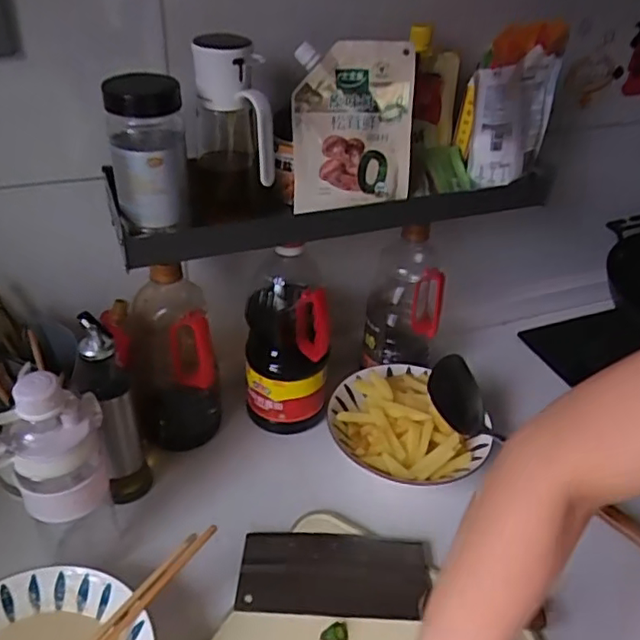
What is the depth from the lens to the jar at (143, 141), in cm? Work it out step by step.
Edges: (137, 72), (159, 230)
Physical size across the view ≈ 14.2 cm
Size in the image = sqrt((159 - 137)^2 + (230 - 72)^2) = 160 px
Focal length ≈ 600 px
Depth = focal length * physical size / size in the image = 600 * 14.2 / 160 = 53.2 cm
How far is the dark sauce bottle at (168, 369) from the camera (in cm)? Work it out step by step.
Edges: (154, 266), (189, 450)
Physical size across the view ≈ 22.3 cm
Size in the image = sqrt((189 - 154)^2 + (450 - 266)^2) = 187 px
Depth = focal length * physical size / size in the image = 600 * 22.3 / 187 = 71.6 cm
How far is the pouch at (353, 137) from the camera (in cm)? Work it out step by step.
Edges: (347, 39), (347, 208)
Physical size across the view ≈ 17.2 cm
Size in the image = 208 - 39 = 169 px
Depth = focal length * physical size / size in the image = 600 * 17.2 / 169 = 61.1 cm
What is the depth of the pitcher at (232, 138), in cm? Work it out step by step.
Edges: (218, 32), (243, 218)
Physical size across the view ≈ 17.7 cm
Size in the image = sqrt((243 - 218)^2 + (218 - 32)^2) = 188 px
Depth = focal length * physical size / size in the image = 600 * 17.7 / 188 = 56.5 cm
